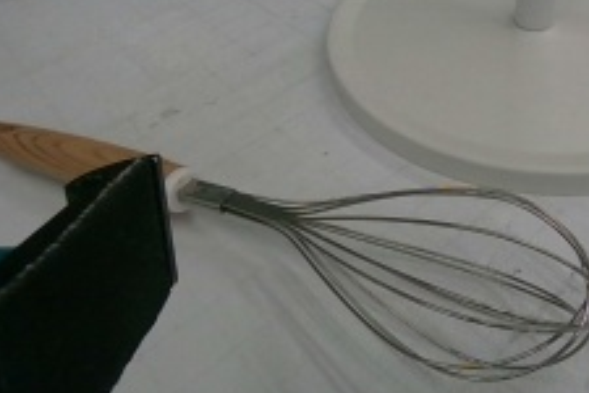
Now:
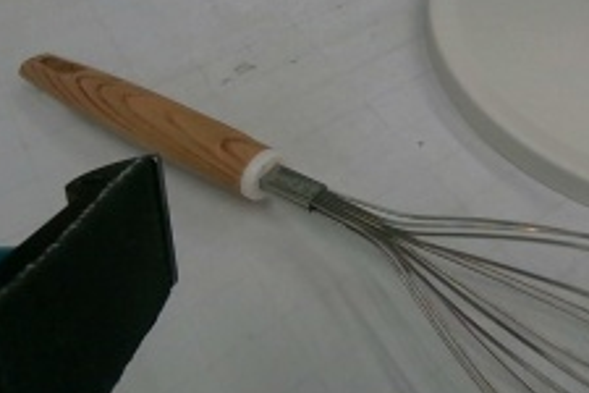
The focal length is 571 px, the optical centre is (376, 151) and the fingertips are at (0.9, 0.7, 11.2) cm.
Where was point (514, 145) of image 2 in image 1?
[403, 141]
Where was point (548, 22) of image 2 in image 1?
[431, 41]
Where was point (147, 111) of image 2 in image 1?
[78, 151]
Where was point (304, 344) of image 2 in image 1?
[224, 326]
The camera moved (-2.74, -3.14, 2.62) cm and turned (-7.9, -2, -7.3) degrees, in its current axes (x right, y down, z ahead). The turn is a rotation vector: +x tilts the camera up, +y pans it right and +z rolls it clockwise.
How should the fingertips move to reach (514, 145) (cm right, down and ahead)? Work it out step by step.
Same point in image 1: (403, 141)
Lens distortion: small
Corrected for the turn = (403, 141) rotated by (7.9, 2, 7.3) degrees = (430, 67)
Shift in x = 430 - 514 = -84 px
Pixels from centre = 430 - 376 = 54 px
Depth = (focal length × move right - pixels from centre × move ahead) / shift = (571 × (-2.74) - 54 × 2.62) / (-84) = (-1564.54 - 141.48) / (-84) = -1706.02 / (-84) = 20.3 cm
Right of the camera = (x - centre x) × depth / focal length = (514 - 376) × 20.3 / 571 = 4.9 cm
Down from the camera = (y - centre y) × depth / focal length = (145 - 151) × 20.3 / 571 = -0.2 cm
Offset = (right, down, depth) - fingertips = (4.9, -0.2, 20.3) - (0.9, 0.7, 11.2) = (4.0, -0.9, 9.1) cm
Between the fingers? no
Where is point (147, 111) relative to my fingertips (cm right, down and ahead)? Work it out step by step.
Same point in image 1: (78, 151)
Lens distortion: small
Corrected for the turn = (78, 151) rotated by (7.9, 2, 7.3) degrees = (106, 36)
Shift in y = 36 - 111 = -75 px
Pixels from centre = 36 - 151 = -115 px
Depth = (focal length × move down - pixels from centre × move ahead) / shift = (571 × (-3.14) - (-115) × 2.62) / (-75) = (-1792.94 - (-301.3)) / (-75) = -1491.64 / (-75) = 19.9 cm
Right of the camera = (x - centre x) × depth / focal length = (147 - 376) × 19.9 / 571 = -8.0 cm
Down from the camera = (y - centre y) × depth / focal length = (111 - 151) × 19.9 / 571 = -1.4 cm
Offset = (right, down, depth) - fingertips = (-8.0, -1.4, 19.9) - (0.9, 0.7, 11.2) = (-8.9, -2.1, 8.7) cm
Between the fingers? no
